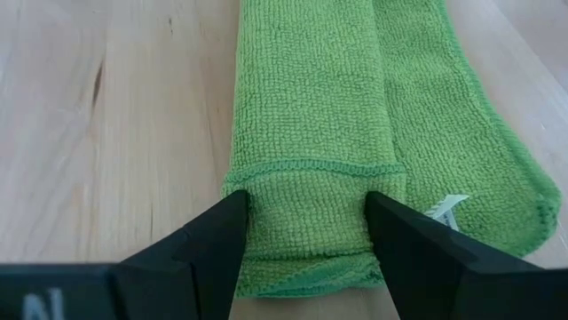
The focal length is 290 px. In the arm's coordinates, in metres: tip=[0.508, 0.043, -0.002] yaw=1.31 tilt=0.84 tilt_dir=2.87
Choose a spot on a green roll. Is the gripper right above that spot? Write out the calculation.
Green roll: pixel (305, 200)
Spot straight below the gripper: (311, 208)
Error right in the picture ≈ -0.002 m
Error up in the picture ≈ 0.001 m
Picture right, in the arm's axes = (cos(yaw), sin(yaw)) = (cos(1.31), sin(1.31)) = (0.258, 0.966)
Picture up, in the arm's axes = (-sin(yaw), cos(yaw)) = (-0.966, 0.258)
Move = error right × picture right + error up × picture up = -0.002 × (0.258, 0.966) + 0.001 × (-0.966, 0.258) = (-0.001, -0.002) m
New position = tip + move = (0.508, 0.043) + (-0.001, -0.002) = (0.507, 0.041) m
Length of the move = √((-0.001)² + (-0.002)²) = 0.002 m
Lined up (within 0.02 m)? 0.002 < 0.02, so yes
